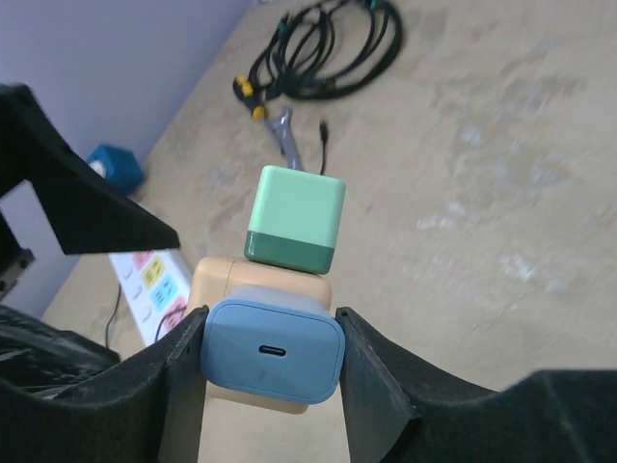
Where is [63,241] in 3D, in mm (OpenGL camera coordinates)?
(-147, -6, -239)

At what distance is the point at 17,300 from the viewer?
64.6cm

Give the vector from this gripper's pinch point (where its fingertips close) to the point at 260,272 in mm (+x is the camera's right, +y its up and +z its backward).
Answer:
(-7, 12, -19)

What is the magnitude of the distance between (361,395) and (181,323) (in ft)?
0.18

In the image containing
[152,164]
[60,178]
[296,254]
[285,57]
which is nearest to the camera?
[296,254]

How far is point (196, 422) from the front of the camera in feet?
0.36

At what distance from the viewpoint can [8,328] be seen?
140 mm

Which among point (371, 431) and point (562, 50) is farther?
point (562, 50)

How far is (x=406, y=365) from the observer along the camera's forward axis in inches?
3.53

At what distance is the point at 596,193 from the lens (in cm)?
29.8

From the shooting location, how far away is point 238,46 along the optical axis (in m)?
0.72

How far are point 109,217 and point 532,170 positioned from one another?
0.30m

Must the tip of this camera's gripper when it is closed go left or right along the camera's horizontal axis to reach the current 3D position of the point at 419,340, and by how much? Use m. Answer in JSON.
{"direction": "right", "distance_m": 0.094}

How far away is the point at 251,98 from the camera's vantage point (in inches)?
22.63

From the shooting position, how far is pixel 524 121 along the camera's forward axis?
35.5 cm

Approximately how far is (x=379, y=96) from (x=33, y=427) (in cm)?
46.5

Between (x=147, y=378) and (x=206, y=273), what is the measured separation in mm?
87

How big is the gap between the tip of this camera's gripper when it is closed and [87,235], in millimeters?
150

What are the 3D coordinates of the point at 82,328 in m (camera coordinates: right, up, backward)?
(-0.320, -0.137, -0.566)

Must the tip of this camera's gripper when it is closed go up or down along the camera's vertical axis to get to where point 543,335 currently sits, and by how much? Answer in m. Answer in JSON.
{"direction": "down", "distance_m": 0.038}

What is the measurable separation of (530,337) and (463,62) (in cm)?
27.5

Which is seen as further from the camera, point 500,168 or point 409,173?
point 409,173

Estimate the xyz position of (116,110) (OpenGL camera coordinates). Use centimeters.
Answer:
(-32.5, 20.4, -68.4)

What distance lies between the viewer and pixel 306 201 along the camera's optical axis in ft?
0.62

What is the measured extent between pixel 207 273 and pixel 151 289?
0.34m

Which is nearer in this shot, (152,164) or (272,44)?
(272,44)

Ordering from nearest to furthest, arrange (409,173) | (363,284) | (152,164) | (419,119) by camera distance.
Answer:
(363,284), (409,173), (419,119), (152,164)
